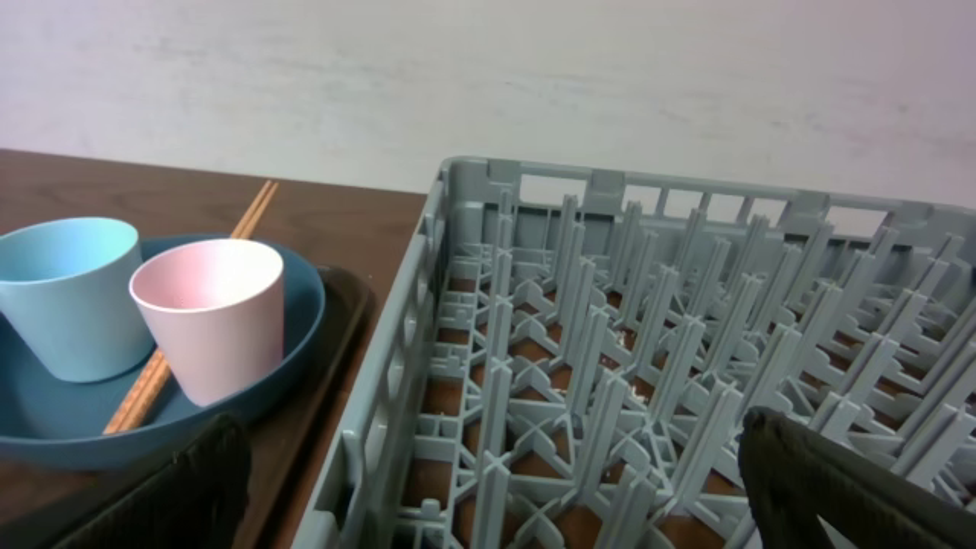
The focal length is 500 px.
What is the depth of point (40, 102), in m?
0.59
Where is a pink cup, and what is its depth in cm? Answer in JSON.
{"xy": [208, 288], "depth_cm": 30.4}
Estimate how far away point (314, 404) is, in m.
0.31
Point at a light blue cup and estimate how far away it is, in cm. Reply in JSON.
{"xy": [69, 258], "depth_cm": 30.3}
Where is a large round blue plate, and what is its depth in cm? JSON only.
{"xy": [55, 412], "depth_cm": 28.6}
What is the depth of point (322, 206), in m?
0.56
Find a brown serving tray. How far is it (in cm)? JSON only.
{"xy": [35, 485], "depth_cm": 25.1}
